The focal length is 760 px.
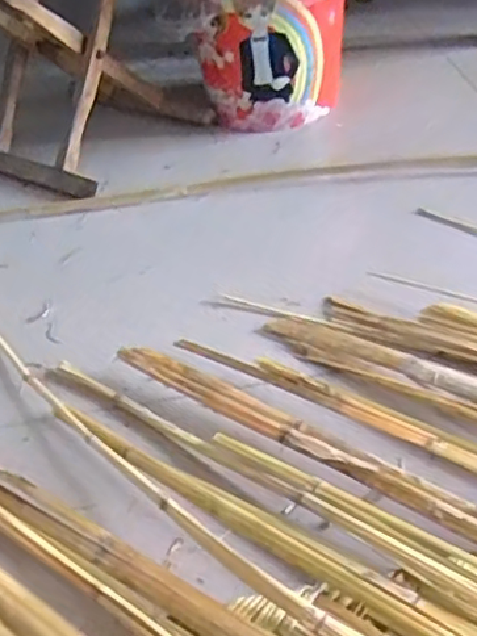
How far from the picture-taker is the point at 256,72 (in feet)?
3.56

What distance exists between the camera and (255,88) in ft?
3.62

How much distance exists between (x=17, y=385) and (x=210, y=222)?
0.32m

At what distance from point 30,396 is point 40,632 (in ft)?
1.12

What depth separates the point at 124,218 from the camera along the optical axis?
3.223ft

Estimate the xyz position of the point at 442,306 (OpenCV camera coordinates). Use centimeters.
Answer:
(19.4, -1.0, 74.4)

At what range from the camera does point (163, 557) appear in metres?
0.59

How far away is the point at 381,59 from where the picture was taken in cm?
125.6

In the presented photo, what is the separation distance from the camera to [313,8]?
3.425ft

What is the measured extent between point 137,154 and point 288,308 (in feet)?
1.50

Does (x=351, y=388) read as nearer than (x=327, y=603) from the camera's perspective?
No

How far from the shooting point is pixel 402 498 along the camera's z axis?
0.57 meters

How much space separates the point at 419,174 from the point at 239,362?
41.5 cm

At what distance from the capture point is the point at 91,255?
93.1 cm

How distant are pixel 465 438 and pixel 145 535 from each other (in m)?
0.28

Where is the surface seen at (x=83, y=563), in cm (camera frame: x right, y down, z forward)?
(-11.7, 18.5, 55.7)

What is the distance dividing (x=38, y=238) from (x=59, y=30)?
0.965 ft

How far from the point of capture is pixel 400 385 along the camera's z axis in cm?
68.6

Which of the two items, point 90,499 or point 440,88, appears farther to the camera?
point 440,88

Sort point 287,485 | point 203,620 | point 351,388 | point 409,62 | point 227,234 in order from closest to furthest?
point 203,620 < point 287,485 < point 351,388 < point 227,234 < point 409,62

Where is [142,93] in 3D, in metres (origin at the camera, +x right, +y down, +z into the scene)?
(-0.152, -0.351, 1.208)

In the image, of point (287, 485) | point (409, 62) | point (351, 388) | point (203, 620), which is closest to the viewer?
point (203, 620)

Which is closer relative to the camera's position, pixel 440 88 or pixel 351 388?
pixel 351 388
